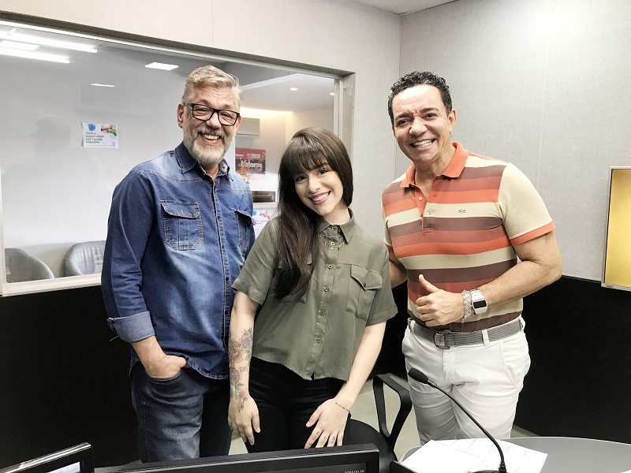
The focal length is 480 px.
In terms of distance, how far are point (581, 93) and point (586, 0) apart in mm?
518

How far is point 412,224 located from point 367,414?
2.00 m

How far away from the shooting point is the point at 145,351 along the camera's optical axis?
1511mm

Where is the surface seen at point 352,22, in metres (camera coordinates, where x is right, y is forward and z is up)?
(0.26, 3.42, 1.53)

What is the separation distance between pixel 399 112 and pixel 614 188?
1542mm

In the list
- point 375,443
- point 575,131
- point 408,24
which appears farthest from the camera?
point 408,24

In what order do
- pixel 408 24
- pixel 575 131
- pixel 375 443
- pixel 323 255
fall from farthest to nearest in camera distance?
1. pixel 408 24
2. pixel 575 131
3. pixel 375 443
4. pixel 323 255

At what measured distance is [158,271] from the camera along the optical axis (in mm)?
1565

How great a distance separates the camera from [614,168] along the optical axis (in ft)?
8.35

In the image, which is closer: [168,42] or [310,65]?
[168,42]

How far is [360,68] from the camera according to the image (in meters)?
3.53

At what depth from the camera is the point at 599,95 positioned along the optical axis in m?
2.69

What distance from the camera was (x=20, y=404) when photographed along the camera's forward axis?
2.28 m

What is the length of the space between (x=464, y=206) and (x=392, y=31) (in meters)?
2.47

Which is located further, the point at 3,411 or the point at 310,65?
the point at 310,65

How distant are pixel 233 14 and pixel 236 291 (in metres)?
1.92

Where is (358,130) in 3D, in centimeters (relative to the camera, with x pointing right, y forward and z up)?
(32, 359, 80)

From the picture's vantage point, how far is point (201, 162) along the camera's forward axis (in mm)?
1618

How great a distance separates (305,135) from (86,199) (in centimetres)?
173

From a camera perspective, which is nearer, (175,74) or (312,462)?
(312,462)

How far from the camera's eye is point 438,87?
5.89 feet

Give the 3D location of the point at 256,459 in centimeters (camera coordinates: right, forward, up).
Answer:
(-8, 67, -31)

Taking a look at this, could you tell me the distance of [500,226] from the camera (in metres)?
1.72
